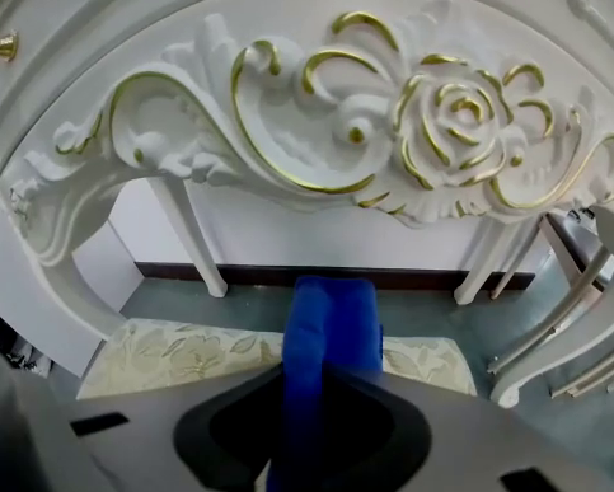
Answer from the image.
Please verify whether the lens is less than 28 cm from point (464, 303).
No.

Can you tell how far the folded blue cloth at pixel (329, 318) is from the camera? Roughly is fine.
It's 11 cm away.

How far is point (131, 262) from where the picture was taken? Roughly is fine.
Somewhere near 76 cm.

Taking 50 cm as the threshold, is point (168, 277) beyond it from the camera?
Yes.

